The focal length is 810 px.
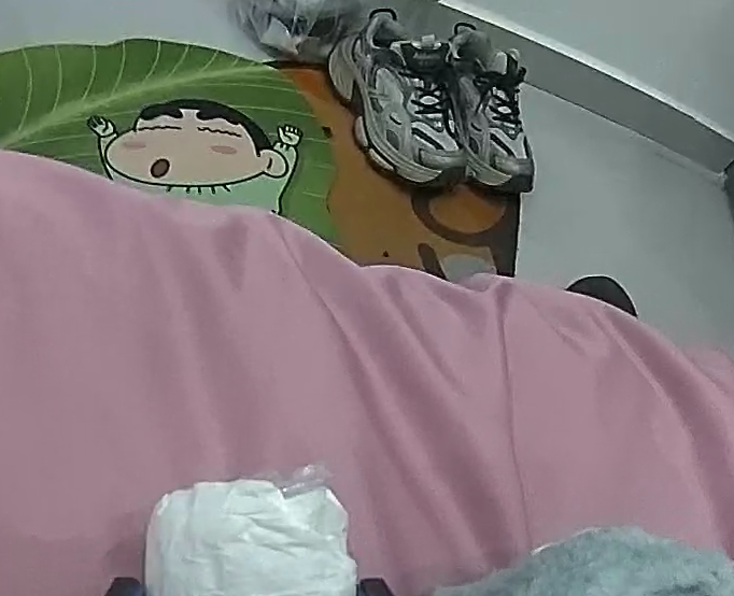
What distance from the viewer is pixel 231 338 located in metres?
0.19

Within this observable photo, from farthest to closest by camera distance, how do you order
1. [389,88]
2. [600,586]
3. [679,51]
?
[679,51], [389,88], [600,586]

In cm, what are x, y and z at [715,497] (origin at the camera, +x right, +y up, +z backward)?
(10.5, -5.5, -21.7)

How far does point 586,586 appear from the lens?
129mm

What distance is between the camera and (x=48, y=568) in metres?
0.14

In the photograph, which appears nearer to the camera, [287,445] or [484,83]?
[287,445]

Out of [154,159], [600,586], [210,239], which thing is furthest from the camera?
[154,159]

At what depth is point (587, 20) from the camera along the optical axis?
1.08 m

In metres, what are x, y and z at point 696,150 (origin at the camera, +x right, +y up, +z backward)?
(0.541, 0.252, -1.220)

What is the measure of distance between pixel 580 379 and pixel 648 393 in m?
0.03

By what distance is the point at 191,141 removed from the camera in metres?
0.81

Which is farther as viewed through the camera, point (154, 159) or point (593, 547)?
point (154, 159)

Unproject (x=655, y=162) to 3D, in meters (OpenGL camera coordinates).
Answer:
(0.451, 0.217, -1.181)

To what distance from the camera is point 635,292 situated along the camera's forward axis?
3.226 ft

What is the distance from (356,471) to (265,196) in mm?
648

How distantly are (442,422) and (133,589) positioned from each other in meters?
0.09

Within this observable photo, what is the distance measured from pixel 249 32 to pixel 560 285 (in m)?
0.48

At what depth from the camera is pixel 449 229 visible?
883 mm

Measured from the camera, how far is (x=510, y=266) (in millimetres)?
893

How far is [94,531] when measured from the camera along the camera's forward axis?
5.96 inches

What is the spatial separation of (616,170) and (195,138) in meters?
0.62

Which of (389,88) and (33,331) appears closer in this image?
(33,331)

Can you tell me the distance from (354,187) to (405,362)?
2.212ft
